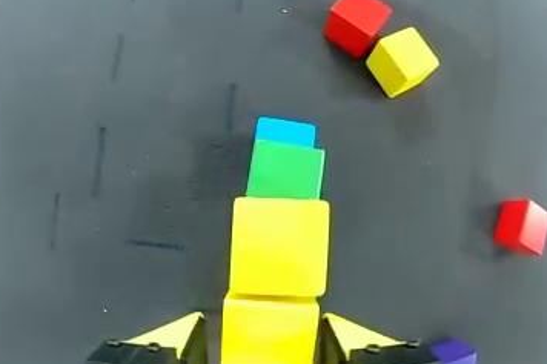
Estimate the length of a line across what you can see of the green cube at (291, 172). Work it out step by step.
True span ≈ 2.9 cm
Edge pixels: (251, 167), (321, 177)
Apparent span = √((321 − 251)² + (177 − 167)²) = 71 px
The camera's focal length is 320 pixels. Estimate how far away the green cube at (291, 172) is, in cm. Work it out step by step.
Depth = focal length × true span ÷ apparent span = 320 × 2.9 ÷ 71 = 13.1 cm
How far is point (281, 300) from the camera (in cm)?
9.9
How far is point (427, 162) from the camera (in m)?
0.192
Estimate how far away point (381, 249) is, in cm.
18.7
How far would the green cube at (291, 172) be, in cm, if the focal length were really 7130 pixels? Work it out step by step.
Depth = focal length × true span ÷ apparent span = 7130 × 2.9 ÷ 71 = 291.2 cm
